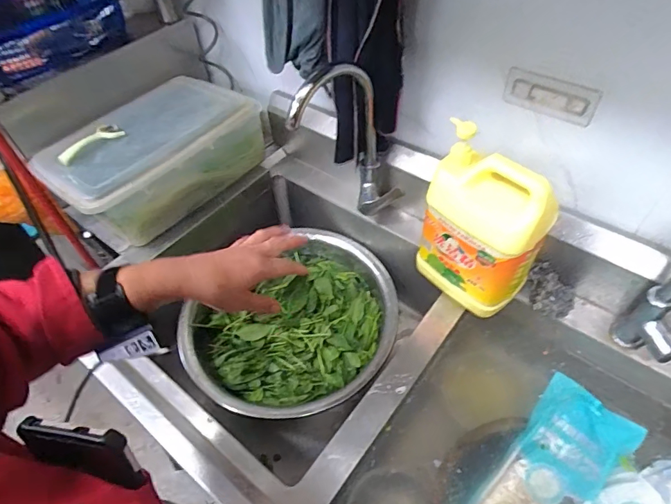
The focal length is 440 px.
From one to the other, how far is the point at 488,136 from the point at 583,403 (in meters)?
0.517

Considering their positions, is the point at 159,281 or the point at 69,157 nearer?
the point at 159,281

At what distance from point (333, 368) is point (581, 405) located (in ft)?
1.547

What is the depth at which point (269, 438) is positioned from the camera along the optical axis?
92.3cm

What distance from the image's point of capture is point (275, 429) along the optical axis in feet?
3.046

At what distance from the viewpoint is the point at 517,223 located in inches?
25.01

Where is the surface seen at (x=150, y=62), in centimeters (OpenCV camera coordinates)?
(-47.1, -48.1, 111.5)

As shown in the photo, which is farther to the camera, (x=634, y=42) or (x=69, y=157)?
(x=69, y=157)

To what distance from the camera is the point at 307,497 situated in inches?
25.26

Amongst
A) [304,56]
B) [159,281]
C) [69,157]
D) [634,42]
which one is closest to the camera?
[159,281]

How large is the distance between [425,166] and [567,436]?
573 millimetres

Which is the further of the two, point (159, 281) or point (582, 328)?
point (582, 328)

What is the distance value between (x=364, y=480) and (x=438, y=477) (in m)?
0.124

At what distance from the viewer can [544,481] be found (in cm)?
73.0

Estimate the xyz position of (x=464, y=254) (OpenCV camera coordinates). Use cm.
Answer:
(21.6, 0.4, 73.3)

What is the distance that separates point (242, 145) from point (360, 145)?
11.27 inches

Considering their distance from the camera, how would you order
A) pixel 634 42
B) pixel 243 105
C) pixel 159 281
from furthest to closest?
1. pixel 243 105
2. pixel 634 42
3. pixel 159 281

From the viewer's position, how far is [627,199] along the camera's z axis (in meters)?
0.699

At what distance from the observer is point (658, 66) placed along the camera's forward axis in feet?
1.886

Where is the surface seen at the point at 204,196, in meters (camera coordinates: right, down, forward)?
(-0.297, -0.126, 0.997)

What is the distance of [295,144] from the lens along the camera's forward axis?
3.686 feet

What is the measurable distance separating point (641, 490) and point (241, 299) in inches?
28.71

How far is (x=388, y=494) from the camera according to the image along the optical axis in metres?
0.722
